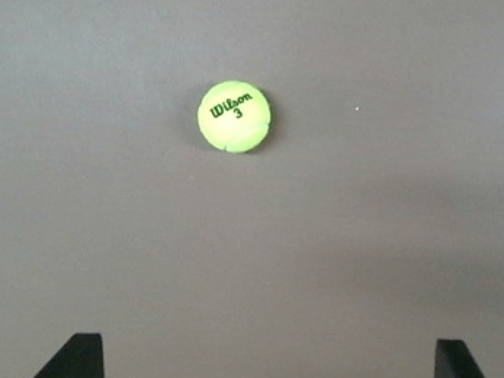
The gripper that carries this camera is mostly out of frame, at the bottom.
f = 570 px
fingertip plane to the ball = 36 cm
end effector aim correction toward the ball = 6 cm left, 7 cm up
